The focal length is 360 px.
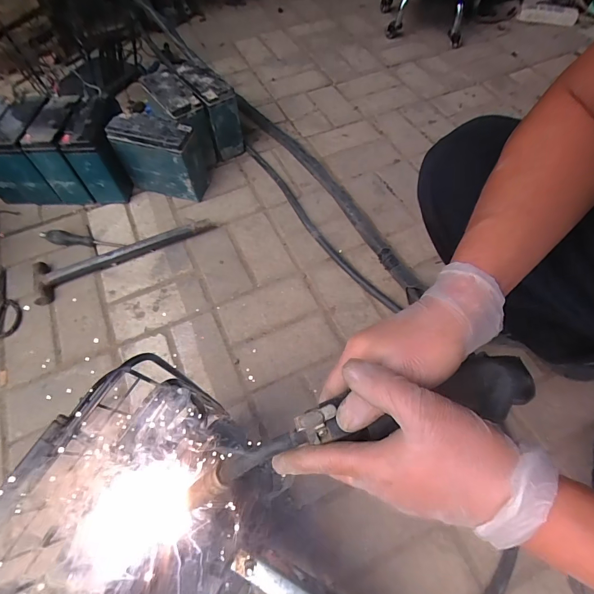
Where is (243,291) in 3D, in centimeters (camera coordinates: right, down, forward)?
(-11.0, -1.1, 74.1)

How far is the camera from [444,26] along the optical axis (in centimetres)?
114.8

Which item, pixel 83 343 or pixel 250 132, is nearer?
pixel 83 343

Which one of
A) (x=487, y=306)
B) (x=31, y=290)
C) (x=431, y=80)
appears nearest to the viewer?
(x=487, y=306)

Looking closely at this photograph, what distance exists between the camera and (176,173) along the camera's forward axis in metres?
0.78

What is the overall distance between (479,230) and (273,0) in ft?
4.45

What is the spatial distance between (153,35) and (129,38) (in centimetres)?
7.6

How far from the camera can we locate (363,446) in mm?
236

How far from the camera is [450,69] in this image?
3.543 feet

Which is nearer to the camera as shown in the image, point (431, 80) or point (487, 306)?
point (487, 306)

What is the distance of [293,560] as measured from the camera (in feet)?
1.62

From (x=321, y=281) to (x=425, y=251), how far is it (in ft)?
0.77

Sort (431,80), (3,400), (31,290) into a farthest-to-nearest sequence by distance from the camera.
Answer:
(431,80) → (31,290) → (3,400)

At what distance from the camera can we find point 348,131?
0.95m

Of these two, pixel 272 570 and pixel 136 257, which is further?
pixel 136 257

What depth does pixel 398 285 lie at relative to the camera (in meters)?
0.73

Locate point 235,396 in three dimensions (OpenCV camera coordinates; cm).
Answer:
(-10.8, 17.5, 63.0)

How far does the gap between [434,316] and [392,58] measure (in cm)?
117.2

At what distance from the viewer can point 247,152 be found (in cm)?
91.7

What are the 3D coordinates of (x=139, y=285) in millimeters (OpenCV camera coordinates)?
(-327, -25, 745)

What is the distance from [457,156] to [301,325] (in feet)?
1.31

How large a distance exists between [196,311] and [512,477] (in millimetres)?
613

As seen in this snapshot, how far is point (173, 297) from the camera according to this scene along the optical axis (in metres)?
0.73
